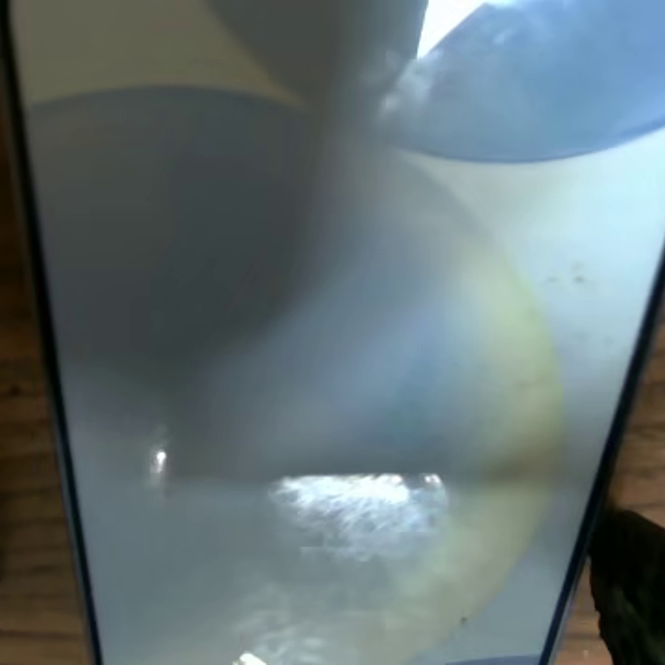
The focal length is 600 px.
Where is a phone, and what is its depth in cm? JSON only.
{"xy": [361, 193], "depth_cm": 6.6}
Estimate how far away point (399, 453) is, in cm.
8.0
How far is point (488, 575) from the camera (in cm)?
9.0
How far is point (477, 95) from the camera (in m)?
0.061
